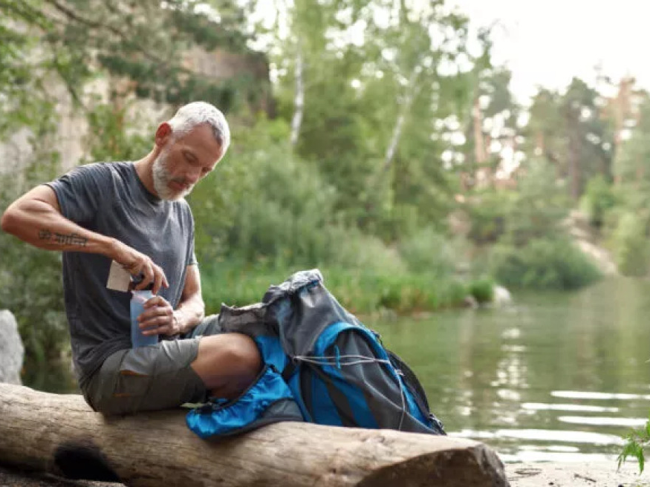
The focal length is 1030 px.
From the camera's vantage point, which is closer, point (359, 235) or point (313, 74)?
point (359, 235)

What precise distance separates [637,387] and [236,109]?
7.96m

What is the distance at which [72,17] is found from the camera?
14562 mm

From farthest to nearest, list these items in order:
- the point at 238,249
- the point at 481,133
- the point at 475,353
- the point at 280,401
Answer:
the point at 481,133
the point at 238,249
the point at 475,353
the point at 280,401

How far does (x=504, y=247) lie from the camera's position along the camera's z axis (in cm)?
4394

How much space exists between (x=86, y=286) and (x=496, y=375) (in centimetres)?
788

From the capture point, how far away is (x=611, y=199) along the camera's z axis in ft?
239

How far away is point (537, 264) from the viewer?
42.9 meters

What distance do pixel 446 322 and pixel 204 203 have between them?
7.42 metres

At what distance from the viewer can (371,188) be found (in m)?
34.9

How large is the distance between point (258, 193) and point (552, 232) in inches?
966

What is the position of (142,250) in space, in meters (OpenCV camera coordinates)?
(-0.76, 0.03, 4.27)

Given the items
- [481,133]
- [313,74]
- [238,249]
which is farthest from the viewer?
[481,133]

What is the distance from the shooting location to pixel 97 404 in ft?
13.8

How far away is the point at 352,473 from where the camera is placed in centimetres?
335

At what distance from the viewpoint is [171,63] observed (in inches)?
604

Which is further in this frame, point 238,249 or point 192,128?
point 238,249

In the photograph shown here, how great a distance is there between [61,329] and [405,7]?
911 inches

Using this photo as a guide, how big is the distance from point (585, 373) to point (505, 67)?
79.1ft

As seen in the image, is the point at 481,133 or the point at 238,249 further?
the point at 481,133

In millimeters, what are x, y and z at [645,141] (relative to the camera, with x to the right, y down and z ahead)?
(21912, -6997, 71312)

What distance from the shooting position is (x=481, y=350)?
14451 mm

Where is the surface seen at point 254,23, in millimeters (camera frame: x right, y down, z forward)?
(-1369, -4275, 19899)
